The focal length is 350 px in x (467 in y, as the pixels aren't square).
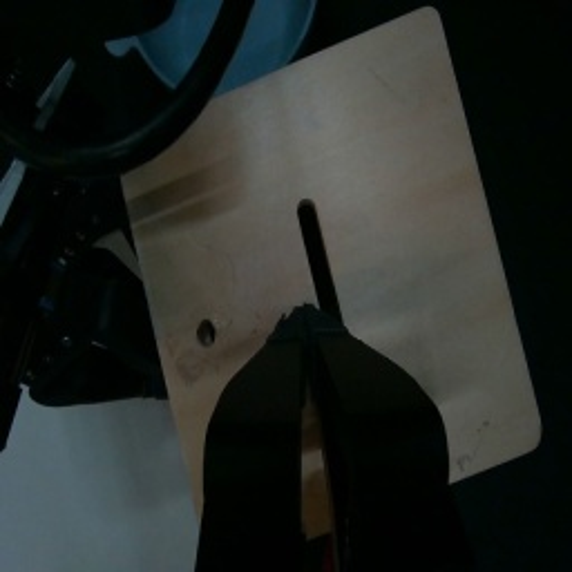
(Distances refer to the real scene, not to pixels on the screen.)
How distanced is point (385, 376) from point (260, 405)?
3.2cm

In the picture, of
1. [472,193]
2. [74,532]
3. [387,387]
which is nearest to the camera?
[387,387]

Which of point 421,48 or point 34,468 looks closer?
point 421,48

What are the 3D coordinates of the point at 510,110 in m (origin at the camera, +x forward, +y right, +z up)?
(0.265, 0.174, 0.101)

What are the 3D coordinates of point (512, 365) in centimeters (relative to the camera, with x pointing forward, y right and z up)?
(15.7, 10.4, -2.7)

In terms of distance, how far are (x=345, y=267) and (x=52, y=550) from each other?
282mm

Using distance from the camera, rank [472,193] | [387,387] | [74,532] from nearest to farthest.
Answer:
[387,387], [472,193], [74,532]

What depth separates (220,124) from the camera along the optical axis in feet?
0.537

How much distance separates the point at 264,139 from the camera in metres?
0.163

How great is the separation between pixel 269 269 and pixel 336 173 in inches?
1.79

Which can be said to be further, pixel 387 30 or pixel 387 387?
pixel 387 30

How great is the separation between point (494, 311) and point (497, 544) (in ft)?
0.585

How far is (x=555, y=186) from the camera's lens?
0.263m

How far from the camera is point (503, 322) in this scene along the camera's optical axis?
0.517 ft

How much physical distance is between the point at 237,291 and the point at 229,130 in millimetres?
57

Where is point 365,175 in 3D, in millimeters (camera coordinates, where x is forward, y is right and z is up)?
(162, 38, 39)

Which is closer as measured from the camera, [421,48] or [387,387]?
[387,387]

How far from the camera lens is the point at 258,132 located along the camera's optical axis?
16.3cm

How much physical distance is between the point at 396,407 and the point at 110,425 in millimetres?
257

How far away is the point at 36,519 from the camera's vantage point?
269 mm

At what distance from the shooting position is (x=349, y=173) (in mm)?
162

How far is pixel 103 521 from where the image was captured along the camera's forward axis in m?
0.268

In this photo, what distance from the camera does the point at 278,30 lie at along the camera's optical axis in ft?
0.847
